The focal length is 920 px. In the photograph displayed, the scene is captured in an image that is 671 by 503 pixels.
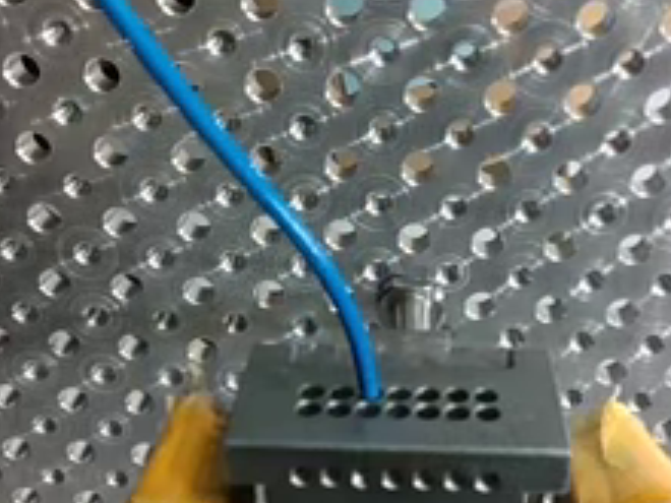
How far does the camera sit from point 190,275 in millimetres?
262

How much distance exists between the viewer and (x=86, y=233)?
0.848 feet

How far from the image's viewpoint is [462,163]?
9.47 inches

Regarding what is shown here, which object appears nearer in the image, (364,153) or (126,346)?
(364,153)

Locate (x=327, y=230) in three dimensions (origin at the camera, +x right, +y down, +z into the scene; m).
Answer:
(-0.002, -0.006, 0.253)

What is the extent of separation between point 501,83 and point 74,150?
11.2 cm

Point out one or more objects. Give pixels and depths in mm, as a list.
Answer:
- dark grey connector (398, 446): 111 mm

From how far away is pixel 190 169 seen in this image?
9.76 inches

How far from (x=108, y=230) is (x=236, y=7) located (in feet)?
0.236

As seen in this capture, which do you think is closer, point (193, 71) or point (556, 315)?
point (193, 71)

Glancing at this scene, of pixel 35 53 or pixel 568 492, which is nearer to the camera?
pixel 568 492

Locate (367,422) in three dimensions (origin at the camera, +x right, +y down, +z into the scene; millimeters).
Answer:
(4, 22, 115)

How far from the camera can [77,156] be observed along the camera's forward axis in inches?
9.78

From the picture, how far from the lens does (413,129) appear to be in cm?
23.8

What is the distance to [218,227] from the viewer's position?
255 mm

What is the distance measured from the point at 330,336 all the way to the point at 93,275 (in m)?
0.069

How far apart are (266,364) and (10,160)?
0.151m

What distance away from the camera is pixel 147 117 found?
24.4cm
